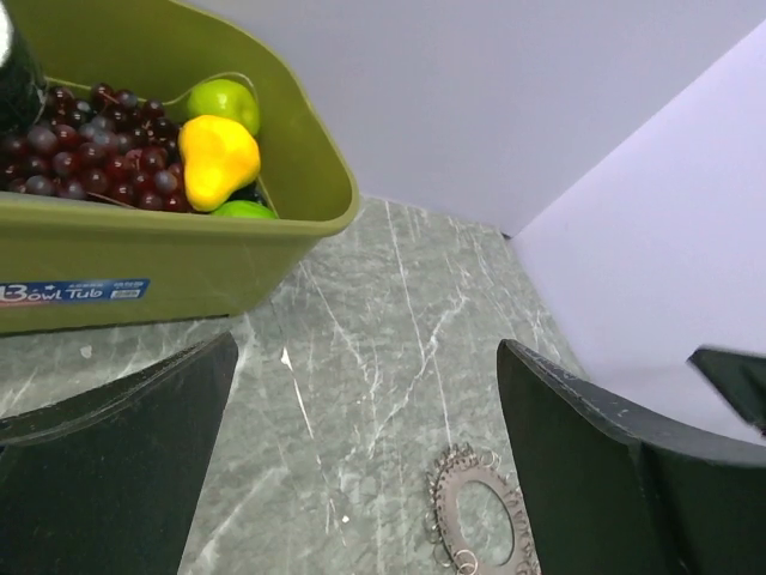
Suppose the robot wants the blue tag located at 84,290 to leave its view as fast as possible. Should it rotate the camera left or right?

Right

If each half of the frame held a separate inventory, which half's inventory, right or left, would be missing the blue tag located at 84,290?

Right

